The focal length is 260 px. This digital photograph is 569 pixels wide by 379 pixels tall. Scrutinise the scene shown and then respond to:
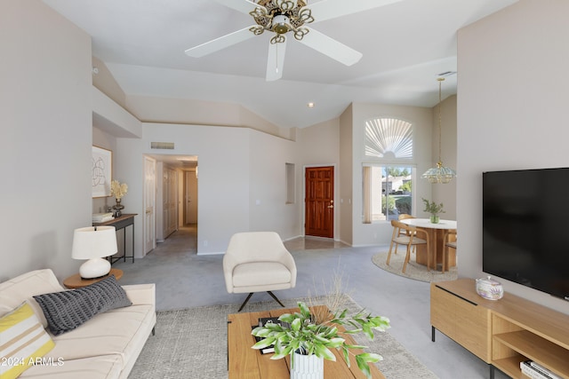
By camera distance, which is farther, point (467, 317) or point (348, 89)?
point (348, 89)

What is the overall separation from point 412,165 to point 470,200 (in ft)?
13.2

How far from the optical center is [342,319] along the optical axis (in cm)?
139

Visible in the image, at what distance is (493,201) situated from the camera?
2.29 meters

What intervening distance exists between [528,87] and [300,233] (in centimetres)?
597

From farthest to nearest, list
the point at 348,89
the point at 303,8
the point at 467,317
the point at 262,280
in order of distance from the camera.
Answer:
the point at 348,89 → the point at 262,280 → the point at 467,317 → the point at 303,8

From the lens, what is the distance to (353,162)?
609 cm

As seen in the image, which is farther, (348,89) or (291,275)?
(348,89)

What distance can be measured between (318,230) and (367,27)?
530cm

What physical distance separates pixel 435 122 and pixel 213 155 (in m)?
5.37

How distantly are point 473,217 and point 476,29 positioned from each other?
74.6 inches

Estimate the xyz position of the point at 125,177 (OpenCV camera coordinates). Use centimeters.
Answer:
(-307, -22, 508)

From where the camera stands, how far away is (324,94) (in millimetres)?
5531

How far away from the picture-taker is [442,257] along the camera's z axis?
4.38m

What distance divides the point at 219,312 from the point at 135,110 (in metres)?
4.36

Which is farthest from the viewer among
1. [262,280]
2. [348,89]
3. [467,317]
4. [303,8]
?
[348,89]

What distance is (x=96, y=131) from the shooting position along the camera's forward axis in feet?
14.1

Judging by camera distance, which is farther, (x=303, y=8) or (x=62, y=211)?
(x=62, y=211)

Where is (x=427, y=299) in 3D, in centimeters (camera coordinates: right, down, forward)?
(176, 136, 324)

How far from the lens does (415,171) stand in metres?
6.50

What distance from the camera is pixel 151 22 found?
291cm

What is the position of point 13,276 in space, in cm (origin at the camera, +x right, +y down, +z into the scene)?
(-224, 72, 217)

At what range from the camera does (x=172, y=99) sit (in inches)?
212
